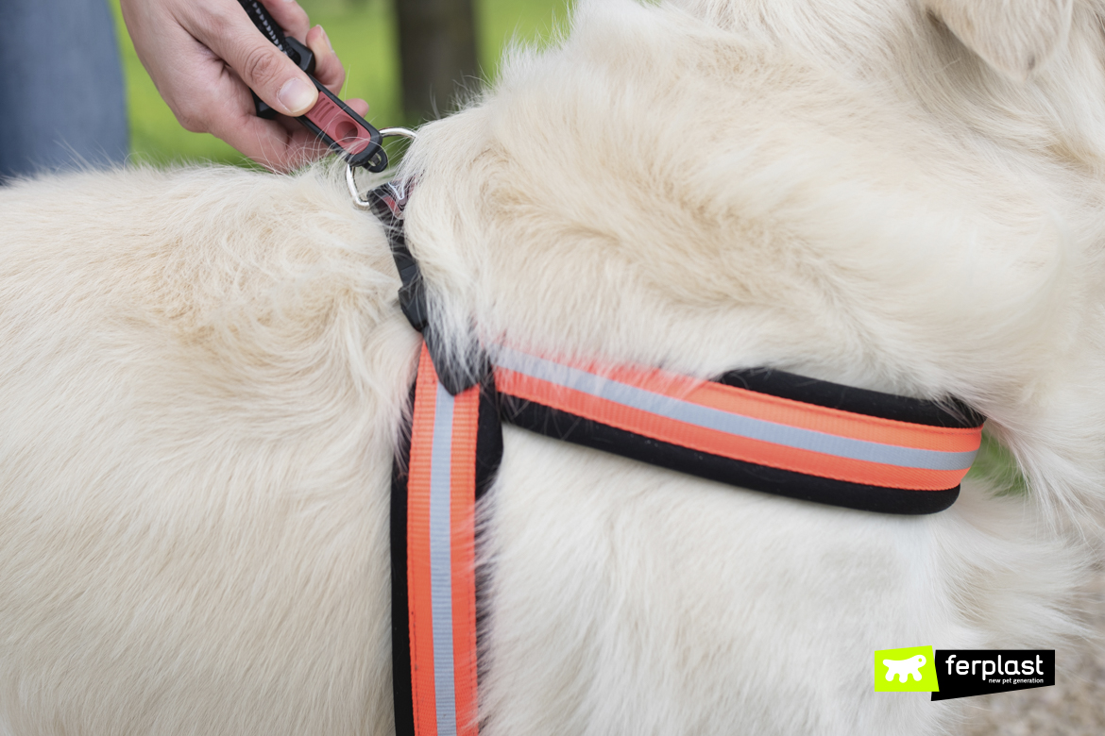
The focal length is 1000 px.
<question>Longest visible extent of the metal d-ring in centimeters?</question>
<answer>4.0 centimetres</answer>
